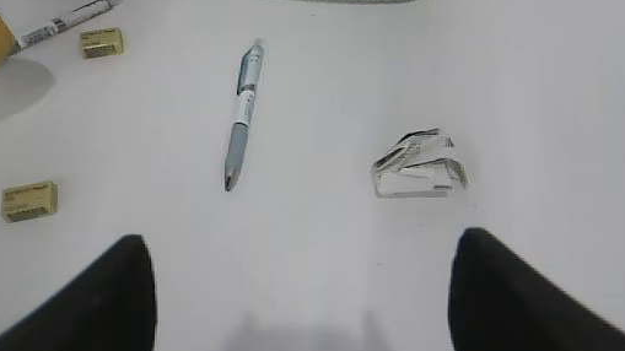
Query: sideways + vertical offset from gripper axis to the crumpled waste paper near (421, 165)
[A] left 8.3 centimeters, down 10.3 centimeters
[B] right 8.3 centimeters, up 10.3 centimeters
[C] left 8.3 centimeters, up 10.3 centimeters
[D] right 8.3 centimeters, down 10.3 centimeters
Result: [D] right 8.3 centimeters, down 10.3 centimeters
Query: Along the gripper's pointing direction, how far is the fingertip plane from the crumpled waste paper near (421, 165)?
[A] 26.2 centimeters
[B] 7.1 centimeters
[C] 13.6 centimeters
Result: [A] 26.2 centimeters
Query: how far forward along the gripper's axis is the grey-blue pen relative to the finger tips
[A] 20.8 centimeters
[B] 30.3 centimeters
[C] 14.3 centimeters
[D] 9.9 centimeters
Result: [B] 30.3 centimeters
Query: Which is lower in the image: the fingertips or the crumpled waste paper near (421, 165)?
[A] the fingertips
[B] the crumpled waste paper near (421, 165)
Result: [A] the fingertips
